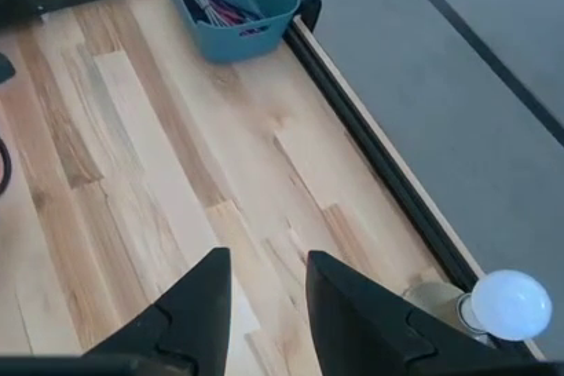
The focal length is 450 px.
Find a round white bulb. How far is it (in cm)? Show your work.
Pixel: (509, 300)
Edges: (487, 330), (535, 281)
Size in pixels = √((535 - 487)² + (330 - 281)²) = 69 px
Physical size ≈ 5.7 cm
Distance from the camera = focal length · physical size / size in pixels = 450 · 5.7 / 69 = 37.2 cm
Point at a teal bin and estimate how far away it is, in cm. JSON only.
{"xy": [229, 44], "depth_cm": 60.8}
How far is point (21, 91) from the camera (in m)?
0.589
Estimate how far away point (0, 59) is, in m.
0.395
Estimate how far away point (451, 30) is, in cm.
205.1
